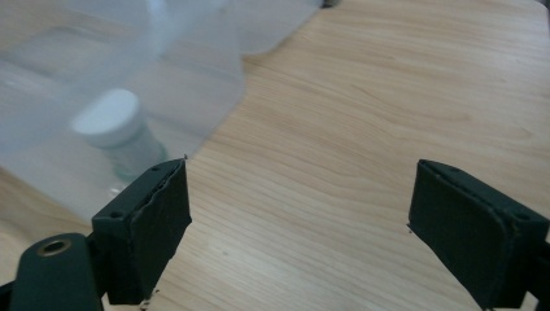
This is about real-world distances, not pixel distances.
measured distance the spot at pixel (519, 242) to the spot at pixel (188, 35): 175 mm
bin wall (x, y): (195, 83)
